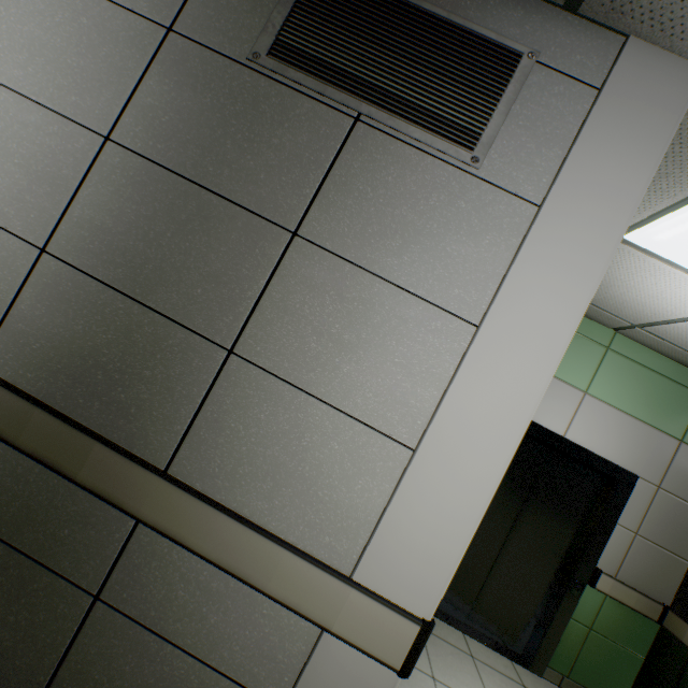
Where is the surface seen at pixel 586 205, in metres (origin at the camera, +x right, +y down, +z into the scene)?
(0.85, -0.48, 1.20)

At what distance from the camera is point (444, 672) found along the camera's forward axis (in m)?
2.67

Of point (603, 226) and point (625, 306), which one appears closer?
point (603, 226)

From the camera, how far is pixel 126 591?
1.20 m

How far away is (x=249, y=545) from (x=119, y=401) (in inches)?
27.1

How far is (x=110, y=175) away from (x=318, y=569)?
5.26 ft

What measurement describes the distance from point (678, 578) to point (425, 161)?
4576 millimetres

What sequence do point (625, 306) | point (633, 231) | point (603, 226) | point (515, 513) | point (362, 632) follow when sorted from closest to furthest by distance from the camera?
point (362, 632)
point (603, 226)
point (633, 231)
point (625, 306)
point (515, 513)

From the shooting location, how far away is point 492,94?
4.12 ft

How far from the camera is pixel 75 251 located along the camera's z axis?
1.29 metres

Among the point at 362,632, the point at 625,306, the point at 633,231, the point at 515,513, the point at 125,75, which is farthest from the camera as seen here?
the point at 515,513

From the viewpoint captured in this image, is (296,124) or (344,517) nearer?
(344,517)

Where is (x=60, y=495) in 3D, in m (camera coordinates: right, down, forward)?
(-1.01, 0.54, 1.23)

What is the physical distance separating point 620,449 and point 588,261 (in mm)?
3165

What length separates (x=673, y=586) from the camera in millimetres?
3279

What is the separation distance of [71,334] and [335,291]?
0.99 metres

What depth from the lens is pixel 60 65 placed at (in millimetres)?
1334

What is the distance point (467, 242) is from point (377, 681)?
1.51 meters

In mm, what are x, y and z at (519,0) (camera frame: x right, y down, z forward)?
(654, -1278, 1280)

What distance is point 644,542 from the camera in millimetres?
3312

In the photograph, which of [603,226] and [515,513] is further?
[515,513]

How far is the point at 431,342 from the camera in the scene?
1.22 meters

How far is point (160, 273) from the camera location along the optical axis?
1.27 m
